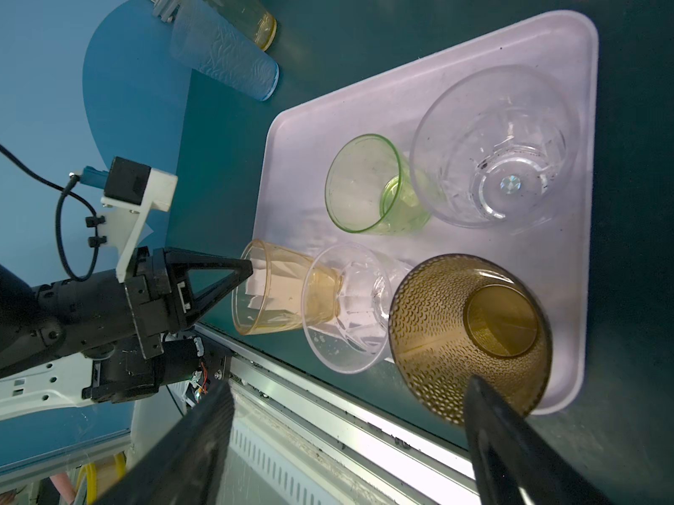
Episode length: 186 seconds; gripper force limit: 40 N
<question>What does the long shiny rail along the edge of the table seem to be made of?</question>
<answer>Metal</answer>
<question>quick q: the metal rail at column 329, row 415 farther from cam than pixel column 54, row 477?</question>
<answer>no</answer>
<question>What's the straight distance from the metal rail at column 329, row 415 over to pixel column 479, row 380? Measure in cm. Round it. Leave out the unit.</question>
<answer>26</answer>
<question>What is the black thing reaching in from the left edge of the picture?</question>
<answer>A robot arm with a gripper</answer>
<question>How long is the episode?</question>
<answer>The episode is 186 seconds long.</answer>
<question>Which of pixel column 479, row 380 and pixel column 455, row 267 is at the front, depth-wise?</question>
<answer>pixel column 479, row 380</answer>
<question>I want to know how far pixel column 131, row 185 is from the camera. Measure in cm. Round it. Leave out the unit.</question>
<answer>22</answer>
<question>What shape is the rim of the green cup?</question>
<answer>Round</answer>
